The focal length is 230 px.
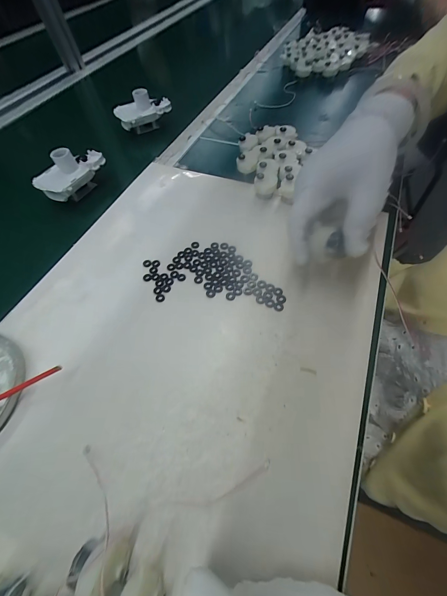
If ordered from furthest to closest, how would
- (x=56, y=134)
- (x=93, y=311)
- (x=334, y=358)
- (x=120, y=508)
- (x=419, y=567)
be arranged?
1. (x=56, y=134)
2. (x=419, y=567)
3. (x=93, y=311)
4. (x=334, y=358)
5. (x=120, y=508)

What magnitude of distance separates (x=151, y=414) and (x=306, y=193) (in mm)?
247

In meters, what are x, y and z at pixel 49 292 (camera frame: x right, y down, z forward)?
(-0.206, -0.006, 0.275)

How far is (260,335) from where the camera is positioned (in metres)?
0.245

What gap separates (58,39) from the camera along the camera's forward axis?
22.29 inches

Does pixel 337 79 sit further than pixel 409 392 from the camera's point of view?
Yes

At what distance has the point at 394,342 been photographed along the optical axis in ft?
0.850

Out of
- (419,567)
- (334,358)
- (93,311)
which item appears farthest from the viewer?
(419,567)

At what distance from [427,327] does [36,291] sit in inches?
16.73

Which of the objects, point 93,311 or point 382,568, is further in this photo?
point 382,568

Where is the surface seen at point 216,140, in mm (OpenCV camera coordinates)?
(-13, -291, 430)

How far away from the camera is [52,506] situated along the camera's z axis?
0.610ft

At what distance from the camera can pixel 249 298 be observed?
0.268 m

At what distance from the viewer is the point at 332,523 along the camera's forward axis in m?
0.173

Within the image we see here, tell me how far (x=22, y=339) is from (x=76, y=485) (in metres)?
0.159

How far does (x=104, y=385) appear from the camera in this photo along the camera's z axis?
0.750ft

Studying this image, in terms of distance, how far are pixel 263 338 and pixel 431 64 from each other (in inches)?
11.74

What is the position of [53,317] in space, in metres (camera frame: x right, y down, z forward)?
(-0.191, 0.022, 0.261)

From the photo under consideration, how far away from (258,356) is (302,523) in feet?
0.419

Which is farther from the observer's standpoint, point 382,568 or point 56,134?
point 56,134

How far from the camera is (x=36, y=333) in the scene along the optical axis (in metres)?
0.255

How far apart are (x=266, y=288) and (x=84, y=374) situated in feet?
0.701

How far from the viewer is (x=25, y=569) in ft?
0.544
